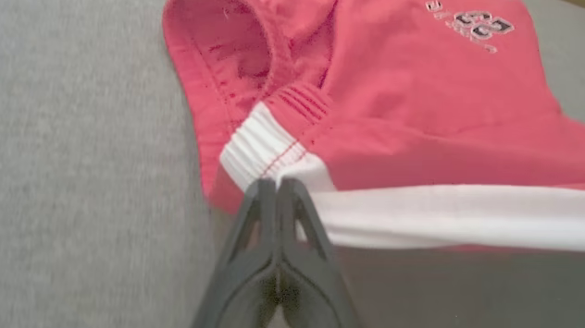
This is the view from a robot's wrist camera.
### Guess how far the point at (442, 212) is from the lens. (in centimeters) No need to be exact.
14 cm.

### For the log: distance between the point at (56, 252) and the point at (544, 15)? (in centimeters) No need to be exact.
48 cm.

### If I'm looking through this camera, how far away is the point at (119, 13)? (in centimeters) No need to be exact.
24 cm.

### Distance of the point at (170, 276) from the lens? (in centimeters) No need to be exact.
17 cm.

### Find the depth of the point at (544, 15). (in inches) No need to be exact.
18 in.

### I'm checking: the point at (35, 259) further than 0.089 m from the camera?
Yes.

